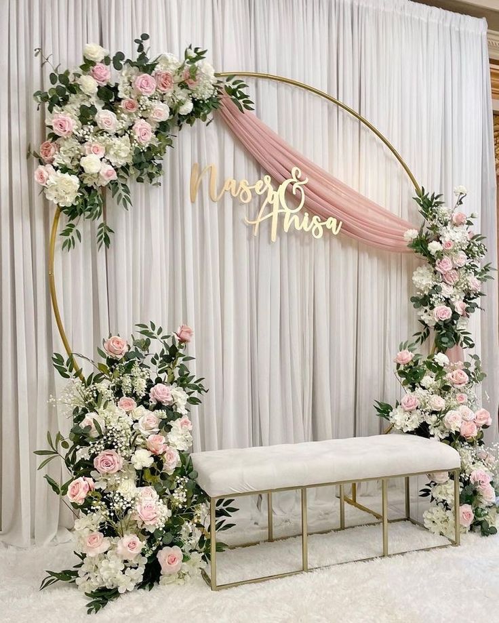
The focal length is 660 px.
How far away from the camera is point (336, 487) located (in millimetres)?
3613

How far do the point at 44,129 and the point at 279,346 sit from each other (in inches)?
61.0

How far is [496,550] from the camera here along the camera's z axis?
294 cm

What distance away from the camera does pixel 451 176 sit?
391 cm

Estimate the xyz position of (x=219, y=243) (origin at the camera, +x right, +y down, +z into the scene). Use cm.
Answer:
(-15, -34, 332)

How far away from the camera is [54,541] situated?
302 cm

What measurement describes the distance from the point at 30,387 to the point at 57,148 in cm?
107

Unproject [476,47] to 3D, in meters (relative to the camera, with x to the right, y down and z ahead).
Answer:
(1.37, -1.60, 4.00)

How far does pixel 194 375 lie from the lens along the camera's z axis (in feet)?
10.4

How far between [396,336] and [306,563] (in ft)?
4.91

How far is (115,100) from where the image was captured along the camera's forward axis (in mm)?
2943

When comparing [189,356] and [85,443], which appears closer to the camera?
[85,443]

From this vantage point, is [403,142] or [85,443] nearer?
[85,443]

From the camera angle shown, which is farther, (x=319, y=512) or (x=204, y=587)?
(x=319, y=512)

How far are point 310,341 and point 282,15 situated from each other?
5.62 feet

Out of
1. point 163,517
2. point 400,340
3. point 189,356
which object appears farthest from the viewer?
point 400,340

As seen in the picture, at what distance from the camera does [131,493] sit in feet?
8.12

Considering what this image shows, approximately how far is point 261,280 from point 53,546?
1.59 metres

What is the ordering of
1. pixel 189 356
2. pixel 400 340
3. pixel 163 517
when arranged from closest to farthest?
pixel 163 517
pixel 189 356
pixel 400 340

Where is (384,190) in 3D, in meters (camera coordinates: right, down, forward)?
(0.76, -0.68, 3.72)

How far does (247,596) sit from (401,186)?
2364 millimetres

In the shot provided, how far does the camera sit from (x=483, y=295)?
364cm

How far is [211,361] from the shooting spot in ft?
10.6
